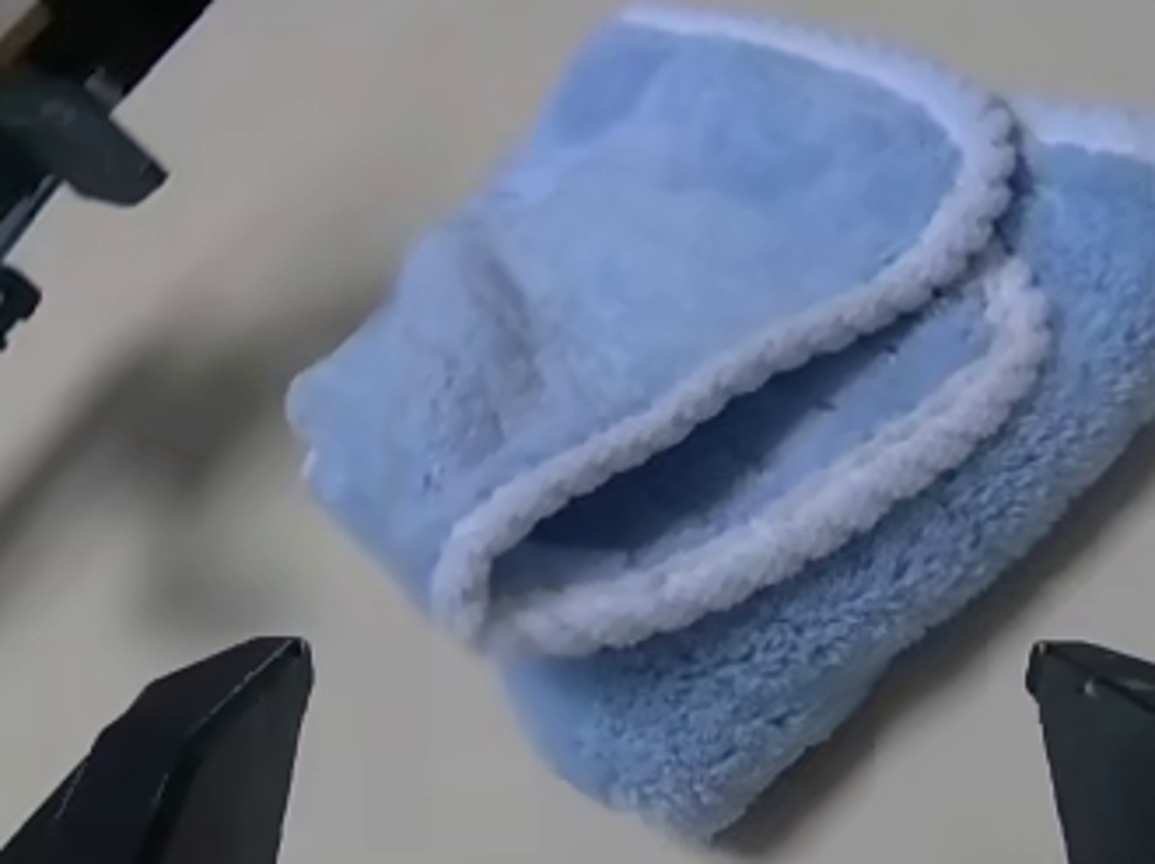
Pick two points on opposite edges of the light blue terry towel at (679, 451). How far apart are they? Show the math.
True span ≈ 12.1 cm
Edges: (501, 661), (986, 91)
Apparent span = √((986 - 501)² + (661 - 91)²) = 748 px
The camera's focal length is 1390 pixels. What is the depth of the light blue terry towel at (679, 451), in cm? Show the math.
Depth = focal length × true span / apparent span = 1390 × 12.1 / 748 = 22.5 cm
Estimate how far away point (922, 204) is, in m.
0.219
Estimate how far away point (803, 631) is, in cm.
20.3
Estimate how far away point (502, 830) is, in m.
0.250
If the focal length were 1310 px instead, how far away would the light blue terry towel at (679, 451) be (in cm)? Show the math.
Depth = focal length × true span / apparent span = 1310 × 12.1 / 748 = 21.2 cm
